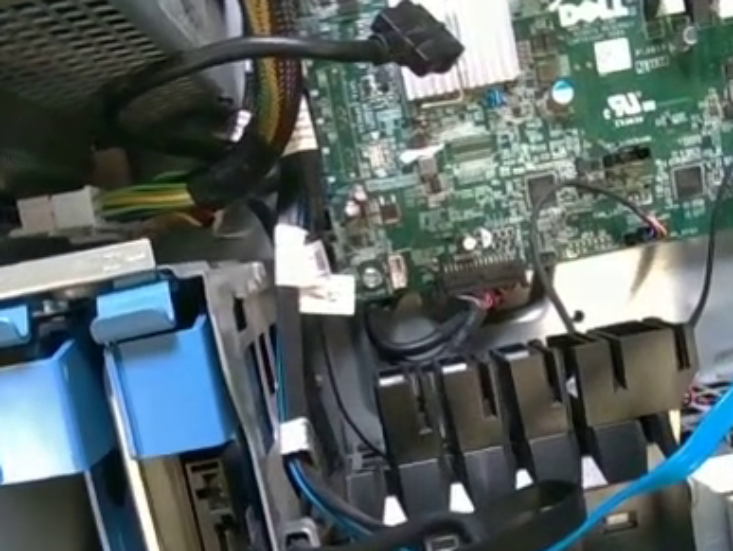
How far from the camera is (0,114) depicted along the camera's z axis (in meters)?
0.20

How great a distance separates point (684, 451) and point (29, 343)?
15.7 centimetres

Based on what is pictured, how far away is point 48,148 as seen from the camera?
9.22 inches

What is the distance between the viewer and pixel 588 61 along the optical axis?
0.30 meters

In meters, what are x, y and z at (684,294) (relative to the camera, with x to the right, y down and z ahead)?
(0.136, 0.008, 0.315)

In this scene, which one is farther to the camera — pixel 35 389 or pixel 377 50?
pixel 377 50

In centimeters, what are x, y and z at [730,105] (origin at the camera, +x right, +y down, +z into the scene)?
(14.4, -6.7, 29.7)

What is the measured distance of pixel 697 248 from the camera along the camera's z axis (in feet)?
1.03

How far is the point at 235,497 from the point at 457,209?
0.541 feet

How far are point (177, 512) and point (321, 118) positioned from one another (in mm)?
175

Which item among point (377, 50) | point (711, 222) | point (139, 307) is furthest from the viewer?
point (711, 222)

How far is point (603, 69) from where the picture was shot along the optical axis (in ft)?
0.97

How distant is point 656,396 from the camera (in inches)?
8.88

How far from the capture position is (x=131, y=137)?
0.25 meters

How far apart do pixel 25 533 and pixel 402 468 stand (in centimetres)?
10.7

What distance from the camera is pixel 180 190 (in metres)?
0.23

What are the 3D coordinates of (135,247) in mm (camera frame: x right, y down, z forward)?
(-49, -6, 160)

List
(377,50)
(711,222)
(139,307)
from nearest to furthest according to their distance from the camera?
(139,307)
(377,50)
(711,222)

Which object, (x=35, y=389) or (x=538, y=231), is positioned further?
(x=538, y=231)

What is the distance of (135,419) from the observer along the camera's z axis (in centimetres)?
16.2

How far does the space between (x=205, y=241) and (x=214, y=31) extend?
0.07 metres

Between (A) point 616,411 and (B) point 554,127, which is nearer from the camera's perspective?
(A) point 616,411

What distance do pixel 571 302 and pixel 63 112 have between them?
0.21 meters
